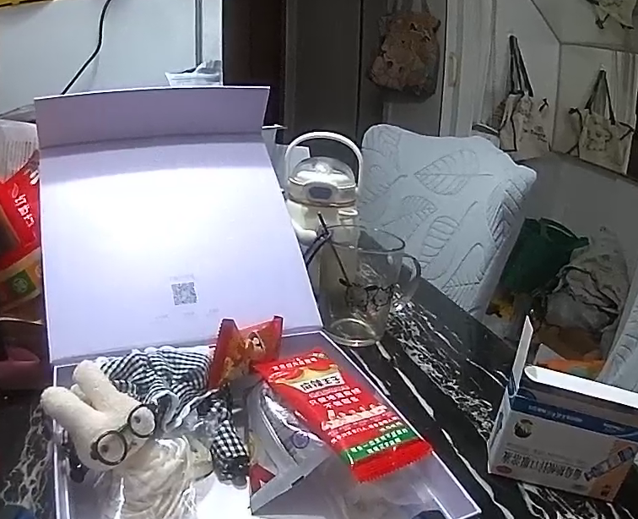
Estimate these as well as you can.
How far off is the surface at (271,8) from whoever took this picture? 371.5 cm.
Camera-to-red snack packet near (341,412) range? 31.8 cm.
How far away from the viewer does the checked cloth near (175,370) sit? 34.8 cm.
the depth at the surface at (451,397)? 46.8 cm.
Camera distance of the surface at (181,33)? 99.4 cm.
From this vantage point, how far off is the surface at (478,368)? 52.7 cm.
